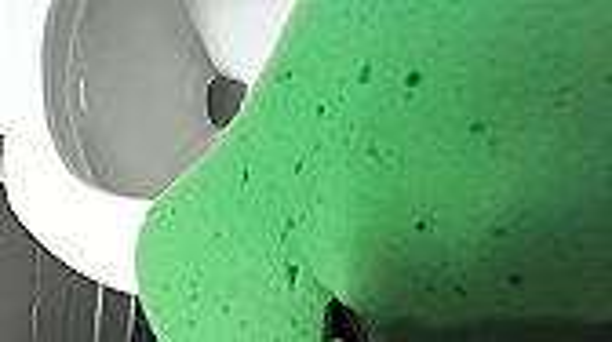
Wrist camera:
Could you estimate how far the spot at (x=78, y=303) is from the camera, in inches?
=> About 30.1 inches from the camera.
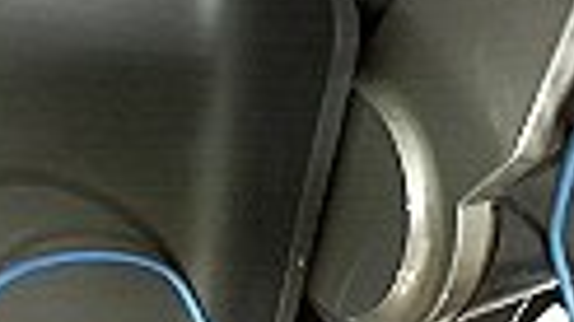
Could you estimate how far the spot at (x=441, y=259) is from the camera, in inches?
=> About 5.2 inches from the camera.
